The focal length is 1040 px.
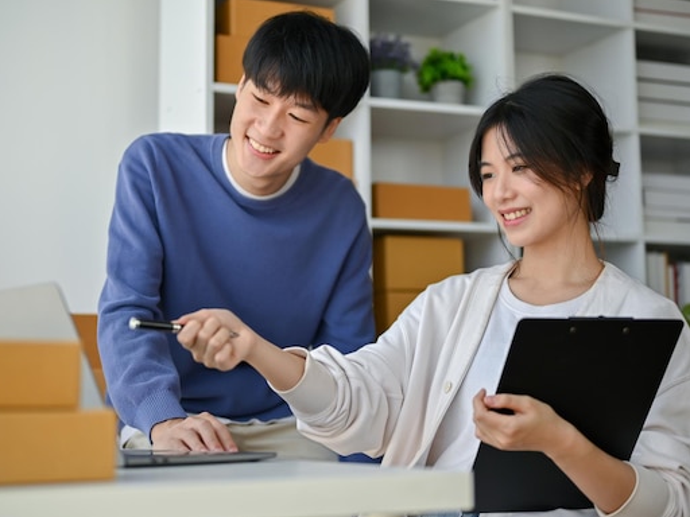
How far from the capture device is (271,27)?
6.26 feet

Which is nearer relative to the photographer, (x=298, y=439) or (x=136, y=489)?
(x=136, y=489)

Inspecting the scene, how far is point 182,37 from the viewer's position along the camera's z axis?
2.92 metres

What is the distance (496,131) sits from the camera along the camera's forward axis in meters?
1.59

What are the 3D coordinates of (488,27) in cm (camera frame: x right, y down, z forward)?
(46, -73, 332)

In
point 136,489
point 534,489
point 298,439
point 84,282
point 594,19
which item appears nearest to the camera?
point 136,489

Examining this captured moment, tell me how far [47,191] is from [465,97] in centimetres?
134

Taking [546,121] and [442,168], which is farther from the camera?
[442,168]

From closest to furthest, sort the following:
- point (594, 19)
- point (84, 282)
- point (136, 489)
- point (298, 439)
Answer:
point (136, 489)
point (298, 439)
point (84, 282)
point (594, 19)

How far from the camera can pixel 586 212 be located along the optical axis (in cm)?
159

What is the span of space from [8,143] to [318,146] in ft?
2.81

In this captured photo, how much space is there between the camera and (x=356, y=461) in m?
1.80

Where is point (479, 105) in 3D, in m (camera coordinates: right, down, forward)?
(0.43, -0.49, 3.34)

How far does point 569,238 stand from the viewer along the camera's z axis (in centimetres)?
157

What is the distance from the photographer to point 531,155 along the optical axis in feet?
5.01

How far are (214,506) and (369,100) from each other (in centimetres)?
244

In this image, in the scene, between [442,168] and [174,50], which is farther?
[442,168]

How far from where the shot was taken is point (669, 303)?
1.50 meters

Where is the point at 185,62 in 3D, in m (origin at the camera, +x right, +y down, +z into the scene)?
(-0.45, -0.55, 2.91)

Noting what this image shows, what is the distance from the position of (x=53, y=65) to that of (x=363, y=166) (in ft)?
3.03

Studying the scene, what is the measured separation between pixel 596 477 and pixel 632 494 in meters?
0.06

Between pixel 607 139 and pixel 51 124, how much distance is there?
70.5 inches

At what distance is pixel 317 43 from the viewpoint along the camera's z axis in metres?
1.89
